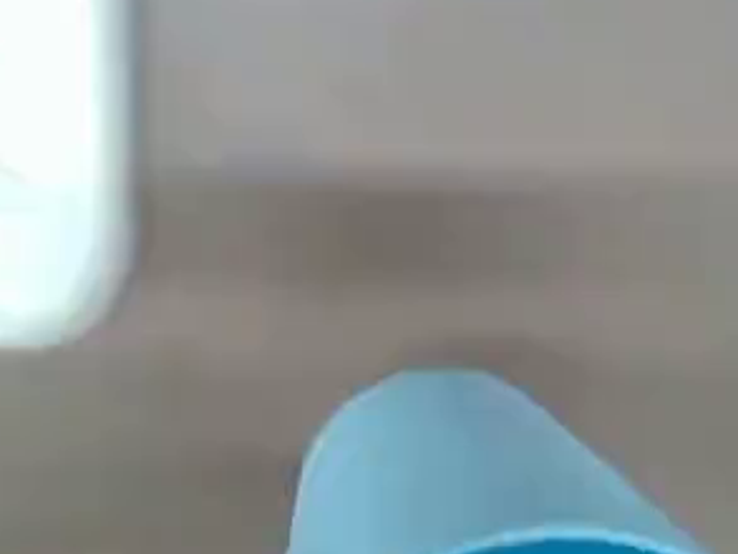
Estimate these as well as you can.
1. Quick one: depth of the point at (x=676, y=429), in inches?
Approximately 11.3 in.
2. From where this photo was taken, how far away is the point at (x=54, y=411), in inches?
It's 11.0 in away.
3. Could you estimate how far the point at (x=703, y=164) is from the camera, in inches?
Maybe 10.5 in.
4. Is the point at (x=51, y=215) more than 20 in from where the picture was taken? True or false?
false
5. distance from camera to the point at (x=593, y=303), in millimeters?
The camera is 277 mm from the point at (x=593, y=303).
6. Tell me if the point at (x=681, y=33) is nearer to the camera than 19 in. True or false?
true
